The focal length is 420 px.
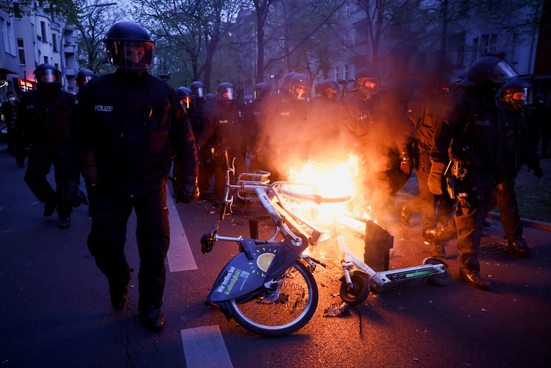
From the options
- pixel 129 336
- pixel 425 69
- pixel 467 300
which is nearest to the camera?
pixel 129 336

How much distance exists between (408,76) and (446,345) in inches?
198

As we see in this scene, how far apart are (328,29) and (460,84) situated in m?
21.7

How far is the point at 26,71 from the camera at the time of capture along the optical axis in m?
35.7

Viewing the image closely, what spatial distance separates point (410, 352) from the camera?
10.0 ft

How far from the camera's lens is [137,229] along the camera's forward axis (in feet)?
10.9

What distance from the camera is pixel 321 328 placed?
3.37m

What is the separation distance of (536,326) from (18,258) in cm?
536

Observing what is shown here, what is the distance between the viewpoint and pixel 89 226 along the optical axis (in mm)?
6301

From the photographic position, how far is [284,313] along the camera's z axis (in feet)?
11.5

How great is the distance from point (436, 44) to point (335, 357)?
20.8 ft

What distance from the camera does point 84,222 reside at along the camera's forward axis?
21.2 ft

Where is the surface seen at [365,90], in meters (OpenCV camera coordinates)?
(1.34, -1.39, 6.25)

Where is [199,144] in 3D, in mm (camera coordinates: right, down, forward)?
(-1447, -752, 7938)

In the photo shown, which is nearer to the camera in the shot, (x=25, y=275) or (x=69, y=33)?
(x=25, y=275)

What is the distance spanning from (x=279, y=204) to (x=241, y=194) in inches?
73.1

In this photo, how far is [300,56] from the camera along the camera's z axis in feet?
92.7

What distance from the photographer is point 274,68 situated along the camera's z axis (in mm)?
34594

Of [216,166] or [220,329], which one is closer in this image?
[220,329]

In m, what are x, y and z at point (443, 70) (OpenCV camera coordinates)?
(2.50, -1.68, 6.23)

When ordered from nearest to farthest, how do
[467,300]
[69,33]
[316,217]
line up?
[467,300] → [316,217] → [69,33]

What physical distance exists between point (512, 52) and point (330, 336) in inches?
901

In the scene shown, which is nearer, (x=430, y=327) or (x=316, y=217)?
(x=430, y=327)
